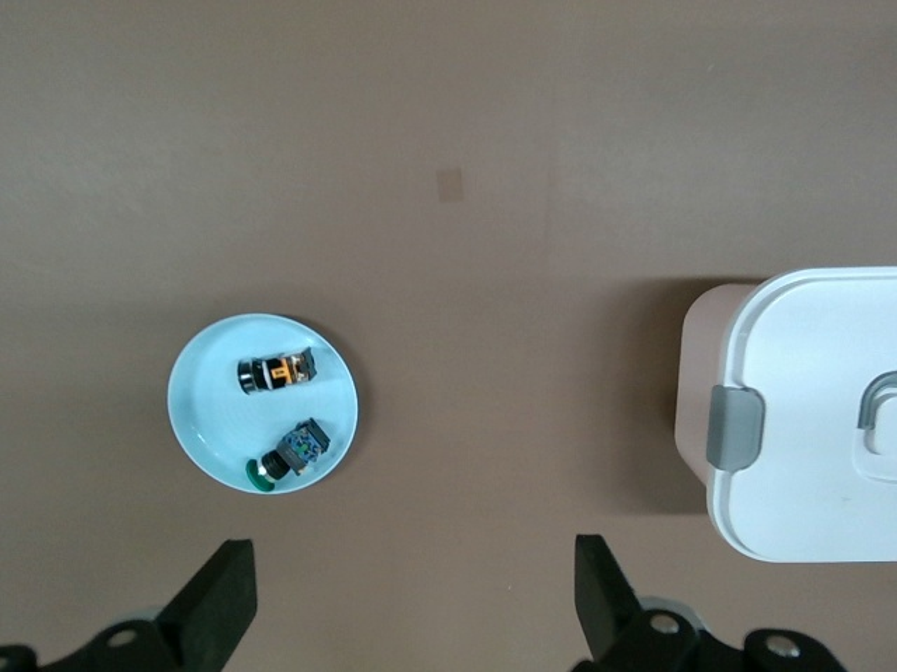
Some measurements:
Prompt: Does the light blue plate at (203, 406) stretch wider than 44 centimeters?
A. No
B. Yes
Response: A.

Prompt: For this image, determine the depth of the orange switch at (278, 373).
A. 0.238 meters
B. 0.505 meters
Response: B.

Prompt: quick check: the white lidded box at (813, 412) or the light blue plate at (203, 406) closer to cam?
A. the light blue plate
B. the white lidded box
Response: B.

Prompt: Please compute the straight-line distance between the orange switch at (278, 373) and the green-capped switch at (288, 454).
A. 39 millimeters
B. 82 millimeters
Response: B.

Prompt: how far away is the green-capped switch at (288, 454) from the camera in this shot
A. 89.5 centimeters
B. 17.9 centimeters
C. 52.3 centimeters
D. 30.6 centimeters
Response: C.

